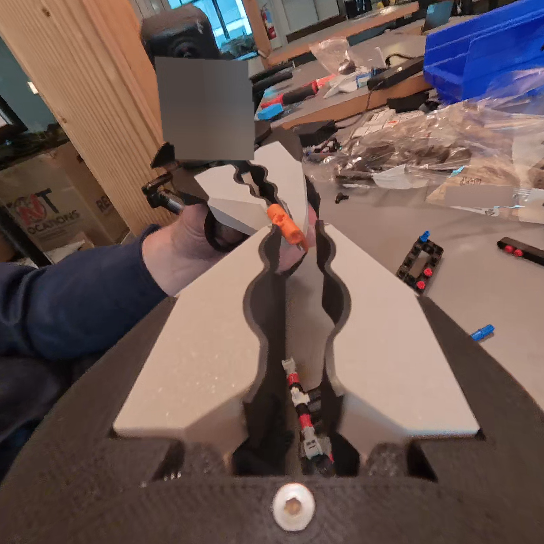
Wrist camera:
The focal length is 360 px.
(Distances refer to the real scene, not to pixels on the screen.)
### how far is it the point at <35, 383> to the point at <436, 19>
Around 63.8 inches, point to point.

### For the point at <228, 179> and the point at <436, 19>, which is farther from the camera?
That's the point at <436, 19>.

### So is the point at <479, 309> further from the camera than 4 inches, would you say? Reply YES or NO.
YES

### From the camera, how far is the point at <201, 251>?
13.0 inches, roughly.

